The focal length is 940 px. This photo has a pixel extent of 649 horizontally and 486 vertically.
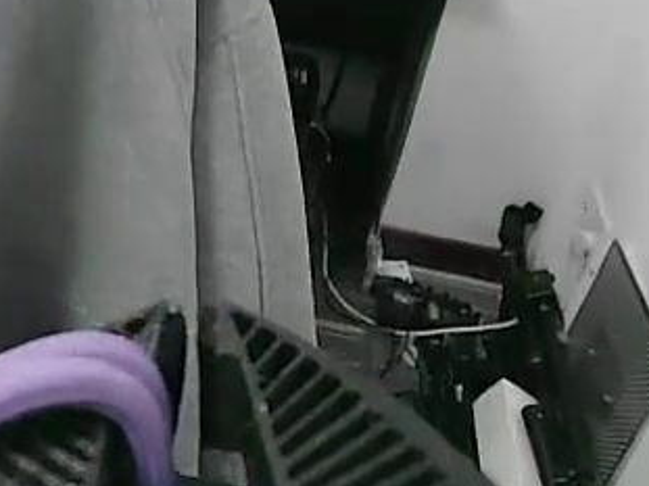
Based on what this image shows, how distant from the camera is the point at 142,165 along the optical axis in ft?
1.930

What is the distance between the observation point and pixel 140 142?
0.584 meters

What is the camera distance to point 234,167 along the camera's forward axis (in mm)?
626

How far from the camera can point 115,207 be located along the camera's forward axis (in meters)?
0.596

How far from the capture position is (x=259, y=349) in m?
0.121

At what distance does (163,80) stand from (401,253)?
4.210 feet

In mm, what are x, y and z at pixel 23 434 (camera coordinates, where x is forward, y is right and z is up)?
(102, -32, -20)

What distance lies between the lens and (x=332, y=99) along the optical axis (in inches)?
66.08

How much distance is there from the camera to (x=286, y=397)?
112 millimetres

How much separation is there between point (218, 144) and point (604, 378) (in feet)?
2.451

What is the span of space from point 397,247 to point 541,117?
0.393 m

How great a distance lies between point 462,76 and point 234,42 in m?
1.093

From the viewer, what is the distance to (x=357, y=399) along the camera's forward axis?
11.0 cm

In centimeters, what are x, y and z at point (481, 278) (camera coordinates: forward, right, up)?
(174.5, 28.7, -6.4)

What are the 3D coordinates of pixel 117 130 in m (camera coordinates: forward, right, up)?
(0.582, -0.129, 0.070)

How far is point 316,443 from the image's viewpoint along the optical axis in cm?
10.3

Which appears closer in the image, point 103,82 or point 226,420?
point 226,420

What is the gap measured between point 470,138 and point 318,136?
0.906 feet
